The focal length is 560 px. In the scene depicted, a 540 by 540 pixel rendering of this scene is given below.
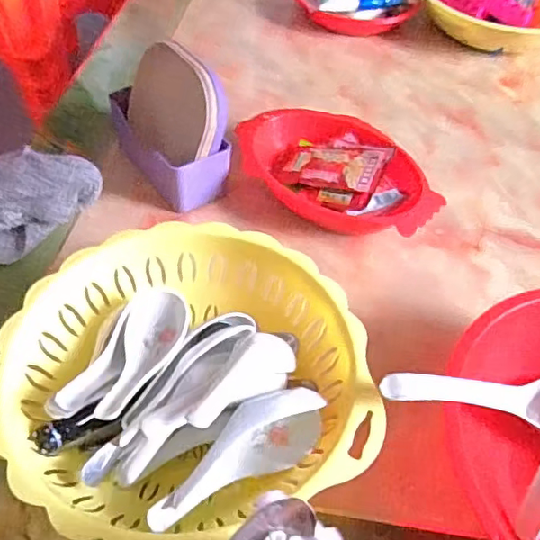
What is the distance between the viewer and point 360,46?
79.4cm

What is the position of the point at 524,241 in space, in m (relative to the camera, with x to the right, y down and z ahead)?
(0.256, -0.029, 0.568)

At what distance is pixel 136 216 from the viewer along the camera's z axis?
57.3 cm

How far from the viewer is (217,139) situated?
1.755 ft

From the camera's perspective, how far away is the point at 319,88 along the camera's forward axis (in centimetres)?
73.4

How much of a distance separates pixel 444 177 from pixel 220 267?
11.70 inches

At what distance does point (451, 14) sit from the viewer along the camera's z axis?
787 millimetres

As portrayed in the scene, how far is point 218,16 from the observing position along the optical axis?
2.795 ft

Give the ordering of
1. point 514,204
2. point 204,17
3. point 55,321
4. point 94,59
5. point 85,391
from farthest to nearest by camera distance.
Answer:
point 204,17 > point 94,59 > point 514,204 > point 55,321 > point 85,391

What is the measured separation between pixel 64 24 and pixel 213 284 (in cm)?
94.5

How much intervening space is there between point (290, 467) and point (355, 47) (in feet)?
2.03

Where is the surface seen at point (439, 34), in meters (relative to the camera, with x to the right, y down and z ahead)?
(0.247, -0.343, 0.820)

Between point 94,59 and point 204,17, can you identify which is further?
point 204,17

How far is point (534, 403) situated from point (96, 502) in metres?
0.33

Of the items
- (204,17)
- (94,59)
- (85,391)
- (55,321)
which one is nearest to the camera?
(85,391)

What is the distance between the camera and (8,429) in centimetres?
35.2

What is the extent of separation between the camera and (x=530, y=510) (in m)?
0.38

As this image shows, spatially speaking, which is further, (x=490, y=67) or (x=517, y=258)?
(x=490, y=67)

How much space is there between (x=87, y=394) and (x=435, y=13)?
0.71 metres

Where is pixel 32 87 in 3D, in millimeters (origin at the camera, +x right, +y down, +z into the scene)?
(-493, -379, 1172)

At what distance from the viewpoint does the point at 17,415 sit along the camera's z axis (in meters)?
0.37

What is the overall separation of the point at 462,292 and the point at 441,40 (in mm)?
459

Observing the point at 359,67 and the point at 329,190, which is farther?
the point at 359,67
